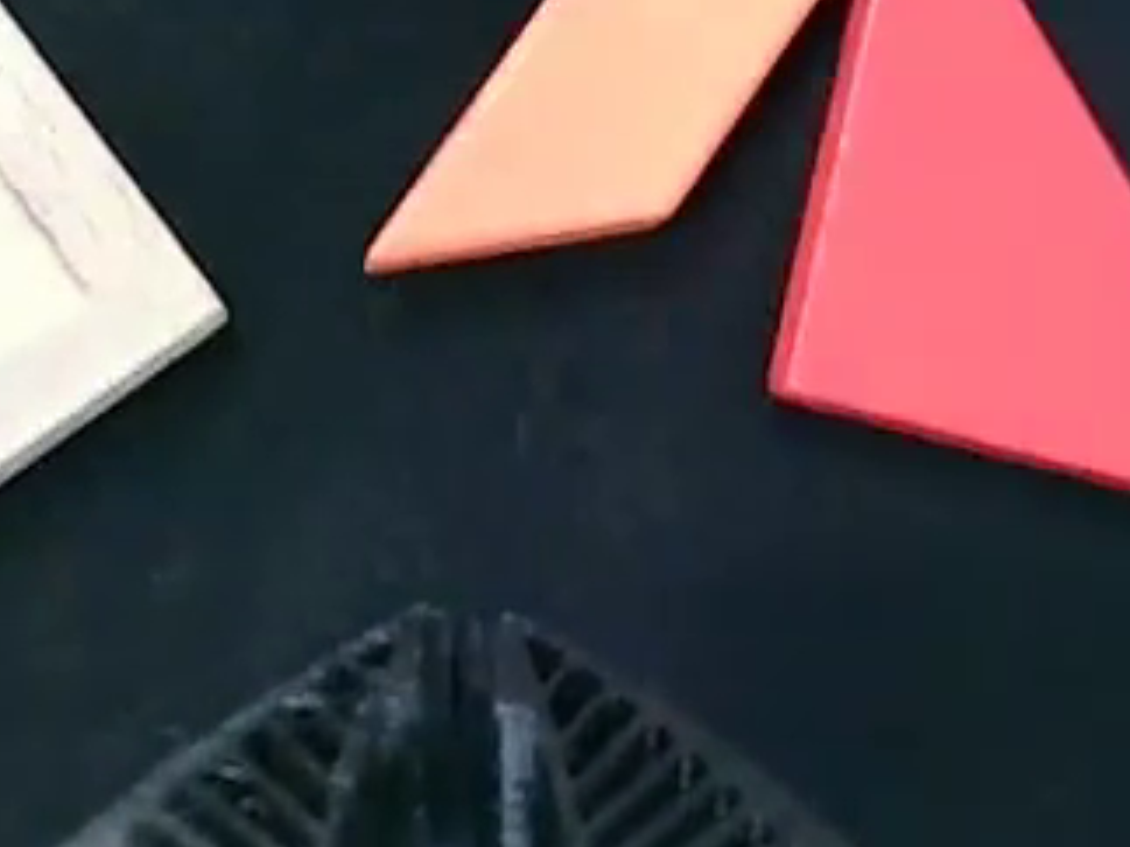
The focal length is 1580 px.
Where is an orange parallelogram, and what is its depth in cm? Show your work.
Position in the image: (624, 64)
Opposite edges: (537, 12), (722, 143)
Size in pixels = √((722 − 537)² + (143 − 12)²) = 227 px
Actual size ≈ 2.5 cm
Distance = focal length × actual size ÷ size in pixels = 1580 × 2.5 ÷ 227 = 17.4 cm
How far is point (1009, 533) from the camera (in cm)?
18.5
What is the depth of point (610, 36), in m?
0.18
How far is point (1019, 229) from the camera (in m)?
0.19
